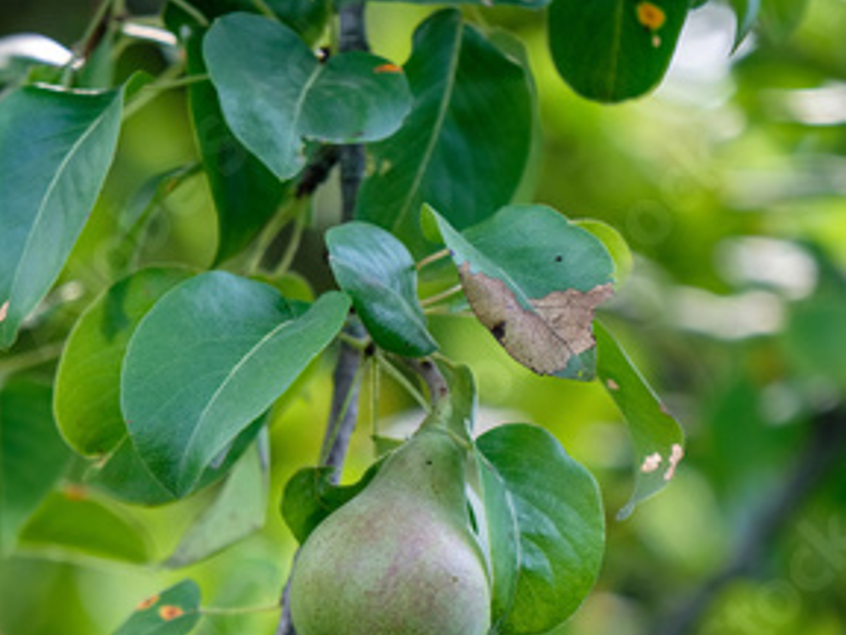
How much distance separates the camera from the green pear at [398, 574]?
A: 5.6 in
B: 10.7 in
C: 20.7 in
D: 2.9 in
C: 20.7 in

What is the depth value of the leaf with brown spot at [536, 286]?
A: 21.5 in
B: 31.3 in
A: 21.5 in

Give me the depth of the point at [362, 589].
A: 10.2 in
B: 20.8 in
B: 20.8 in

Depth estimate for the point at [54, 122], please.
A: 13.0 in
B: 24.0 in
B: 24.0 in

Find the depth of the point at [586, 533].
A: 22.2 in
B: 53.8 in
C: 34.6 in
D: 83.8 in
A: 22.2 in

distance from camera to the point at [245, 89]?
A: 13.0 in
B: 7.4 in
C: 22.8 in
C: 22.8 in

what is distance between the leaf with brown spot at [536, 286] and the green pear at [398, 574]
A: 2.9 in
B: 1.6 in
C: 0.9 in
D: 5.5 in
A: 2.9 in

